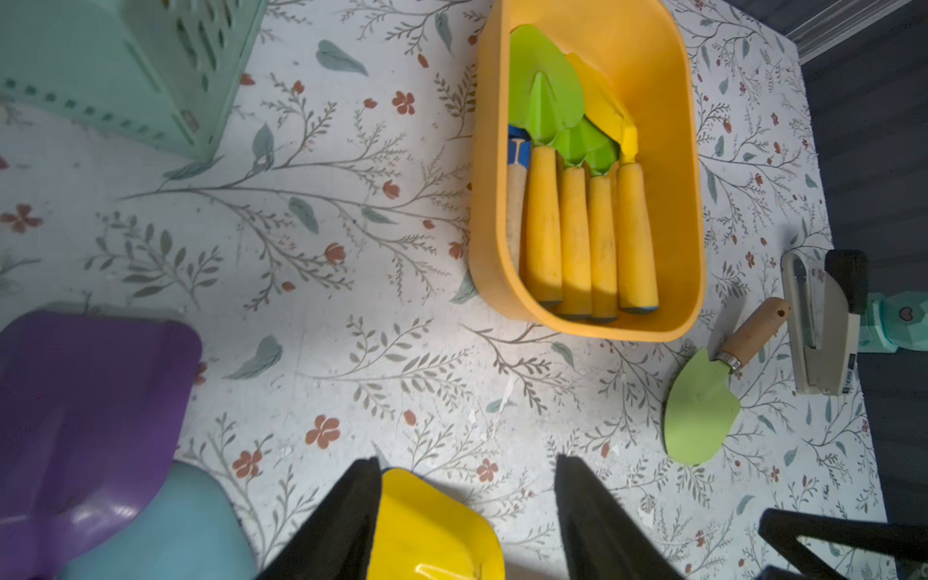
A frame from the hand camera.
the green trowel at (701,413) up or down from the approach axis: down
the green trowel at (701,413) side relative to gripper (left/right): right
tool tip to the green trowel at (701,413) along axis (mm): 145
